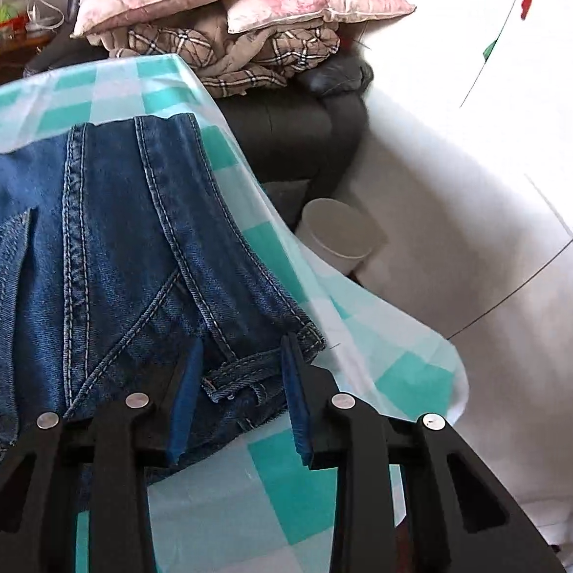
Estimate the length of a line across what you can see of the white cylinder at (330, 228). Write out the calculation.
Actual size ≈ 24.0 cm
Endpoints: (303, 208), (368, 255)
Apparent size = sqrt((368 - 303)^2 + (255 - 208)^2) = 80 px
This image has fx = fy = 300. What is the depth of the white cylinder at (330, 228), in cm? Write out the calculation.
Distance = focal length * actual size / apparent size = 300 * 24.0 / 80 = 90.0 cm
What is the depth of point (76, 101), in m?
0.25
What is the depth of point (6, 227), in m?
0.12
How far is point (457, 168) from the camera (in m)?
0.58
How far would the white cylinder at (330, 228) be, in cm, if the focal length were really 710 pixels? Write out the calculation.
Distance = focal length * actual size / apparent size = 710 * 24.0 / 80 = 213.0 cm
